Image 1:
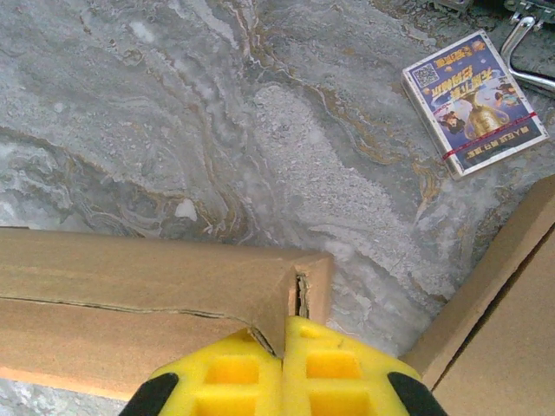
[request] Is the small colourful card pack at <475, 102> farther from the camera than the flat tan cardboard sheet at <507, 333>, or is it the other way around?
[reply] small colourful card pack
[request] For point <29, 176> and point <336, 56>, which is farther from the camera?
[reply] point <29, 176>
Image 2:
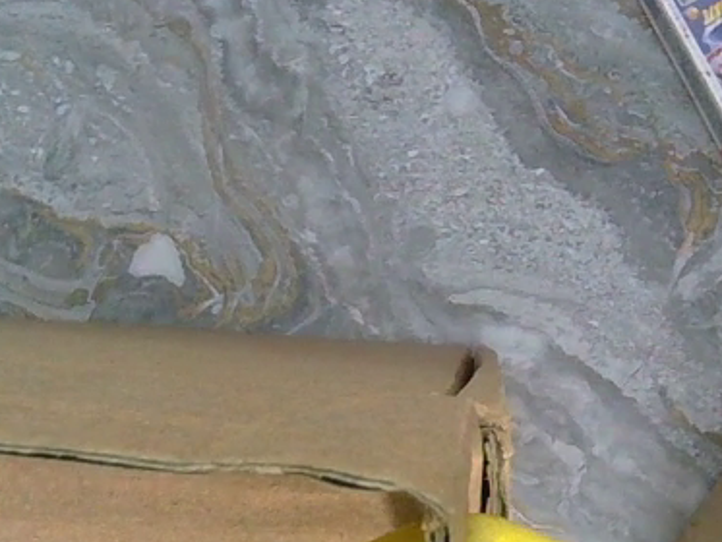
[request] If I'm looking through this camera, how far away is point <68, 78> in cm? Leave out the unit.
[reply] 30.6
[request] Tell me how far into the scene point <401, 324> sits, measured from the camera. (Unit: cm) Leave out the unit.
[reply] 27.3
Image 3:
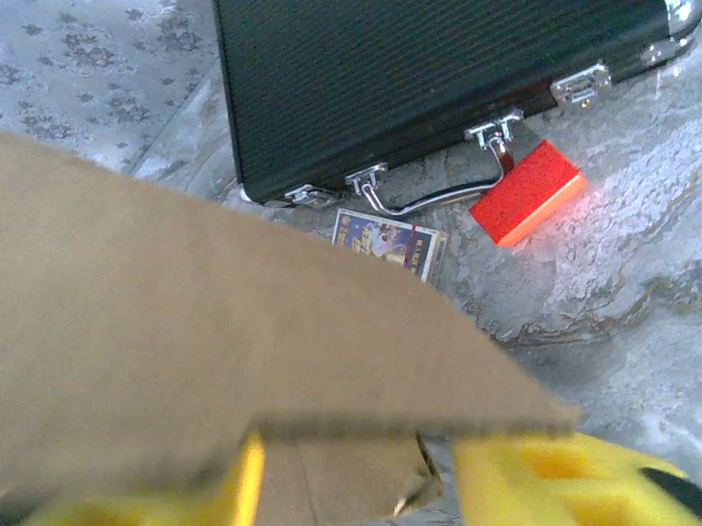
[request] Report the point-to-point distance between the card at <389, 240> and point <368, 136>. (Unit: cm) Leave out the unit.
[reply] 7.9
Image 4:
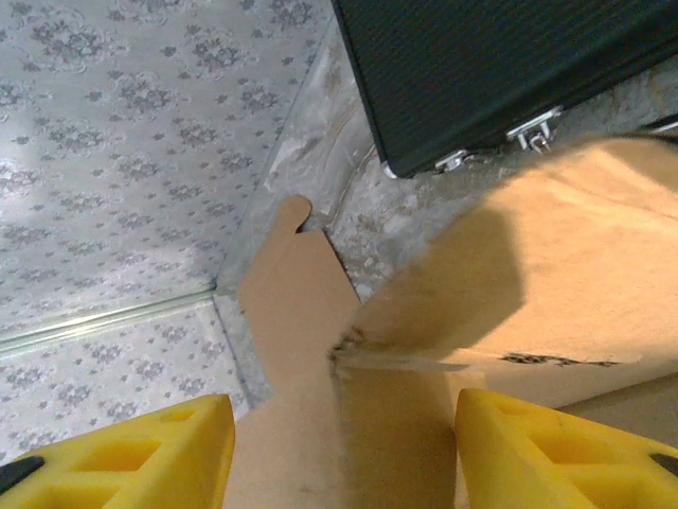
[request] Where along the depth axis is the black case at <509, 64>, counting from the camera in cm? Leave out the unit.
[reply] 21.2
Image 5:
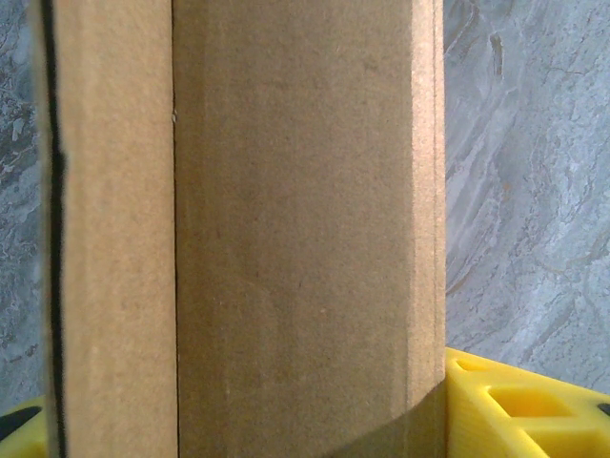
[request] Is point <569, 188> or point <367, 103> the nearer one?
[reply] point <367, 103>
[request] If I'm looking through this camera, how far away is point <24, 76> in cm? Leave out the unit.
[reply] 26.1
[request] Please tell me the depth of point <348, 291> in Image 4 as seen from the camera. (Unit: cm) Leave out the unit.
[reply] 48.2
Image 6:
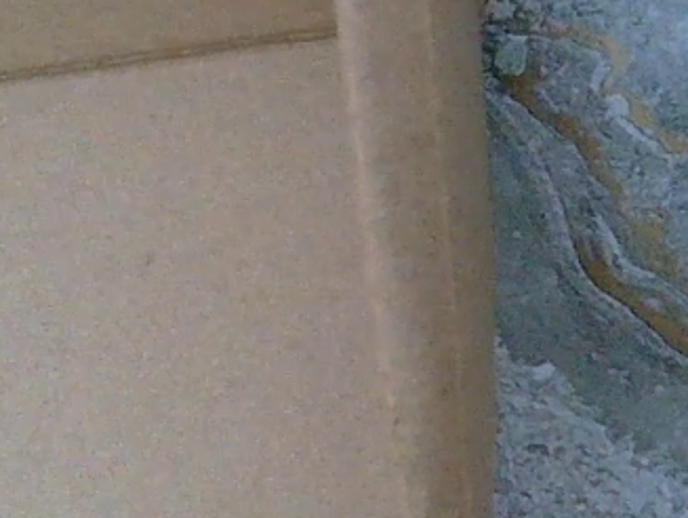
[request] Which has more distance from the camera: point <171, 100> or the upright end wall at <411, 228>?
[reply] point <171, 100>
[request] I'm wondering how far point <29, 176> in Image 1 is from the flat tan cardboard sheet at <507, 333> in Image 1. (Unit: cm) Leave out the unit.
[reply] 42.3
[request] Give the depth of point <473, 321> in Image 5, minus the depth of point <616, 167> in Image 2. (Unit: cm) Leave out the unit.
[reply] -4.5
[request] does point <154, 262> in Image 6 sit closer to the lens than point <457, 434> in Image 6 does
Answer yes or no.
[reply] No.
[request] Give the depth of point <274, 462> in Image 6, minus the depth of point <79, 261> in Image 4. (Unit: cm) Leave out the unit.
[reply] -50.6
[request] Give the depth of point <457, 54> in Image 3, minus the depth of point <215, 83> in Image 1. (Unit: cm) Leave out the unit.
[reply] -6.4
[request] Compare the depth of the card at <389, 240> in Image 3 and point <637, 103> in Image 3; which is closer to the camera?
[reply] point <637, 103> in Image 3
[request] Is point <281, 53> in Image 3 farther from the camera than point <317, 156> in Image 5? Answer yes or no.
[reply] Yes.
